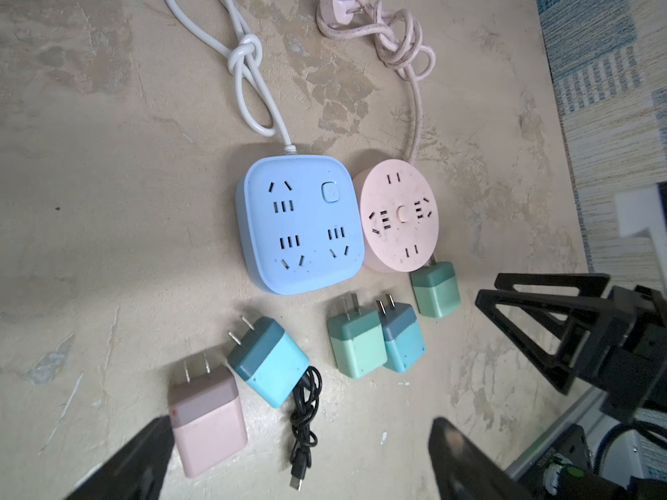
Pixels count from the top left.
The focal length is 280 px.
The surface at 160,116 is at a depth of 7 inches.
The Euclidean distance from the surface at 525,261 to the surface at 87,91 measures 21 inches.
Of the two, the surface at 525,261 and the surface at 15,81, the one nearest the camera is the surface at 15,81.
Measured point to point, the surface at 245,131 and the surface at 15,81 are 6 inches apart.
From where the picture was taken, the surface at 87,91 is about 6 inches away.
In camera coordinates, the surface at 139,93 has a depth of 7 inches.
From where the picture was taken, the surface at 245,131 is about 9 inches away.
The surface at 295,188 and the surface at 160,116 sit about 4 inches from each other.
